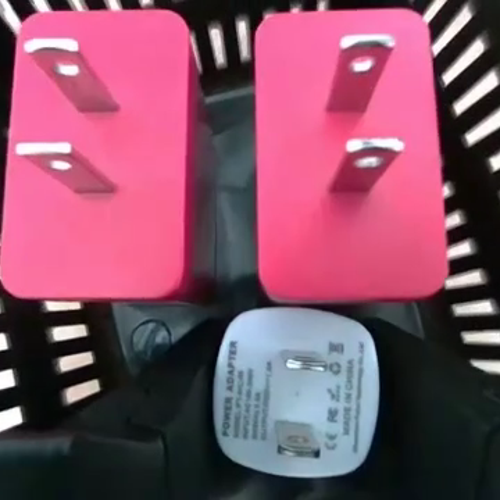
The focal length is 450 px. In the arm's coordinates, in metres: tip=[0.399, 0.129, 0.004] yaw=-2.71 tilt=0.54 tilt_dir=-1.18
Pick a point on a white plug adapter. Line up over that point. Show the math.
White plug adapter: pixel (296, 393)
Where the gripper would land: (289, 332)
Gap right in the picture ≈ -0.002 m
Gap up in the picture ≈ -0.011 m
Picture right, in the arm's axes = (cos(yaw), sin(yaw)) = (cos(-2.71), sin(-2.71)) = (-0.908, -0.418)
Picture up, in the arm's axes = (-sin(yaw), cos(yaw)) = (0.418, -0.908)
Move = gap right * picture right + gap up * picture up = -0.002 * (-0.908, -0.418) + (-0.011) * (0.418, -0.908) = (-0.003, 0.011) m
Target = tip + move = (0.399, 0.129) + (-0.003, 0.011) = (0.396, 0.140) m
Length of the move = sqrt((-0.003)^2 + 0.011^2) = 0.011 m
Lined up already (within 0.02 m)? 0.011 < 0.02, so yes
